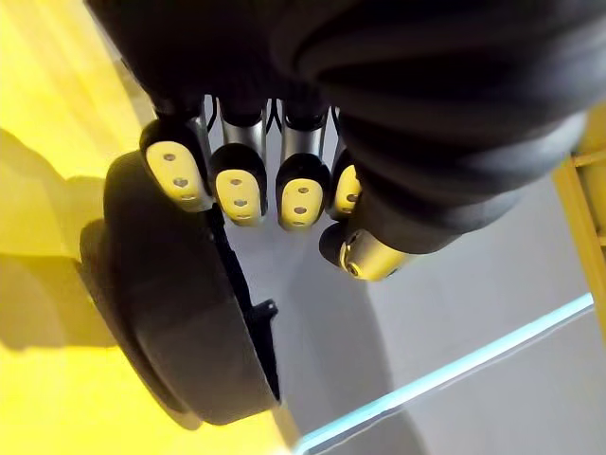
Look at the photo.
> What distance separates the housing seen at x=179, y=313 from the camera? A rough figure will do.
about 127 mm
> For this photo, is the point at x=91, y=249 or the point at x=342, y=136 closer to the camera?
the point at x=342, y=136
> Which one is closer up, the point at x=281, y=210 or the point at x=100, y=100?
the point at x=281, y=210
